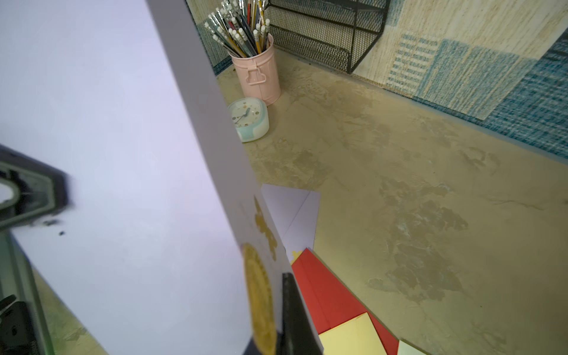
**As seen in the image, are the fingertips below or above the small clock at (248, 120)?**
Below.

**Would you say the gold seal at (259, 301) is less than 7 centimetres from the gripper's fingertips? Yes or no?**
Yes.

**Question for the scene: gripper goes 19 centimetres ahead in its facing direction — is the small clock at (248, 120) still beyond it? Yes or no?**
Yes.

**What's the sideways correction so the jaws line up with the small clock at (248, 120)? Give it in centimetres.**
7.0 to the left

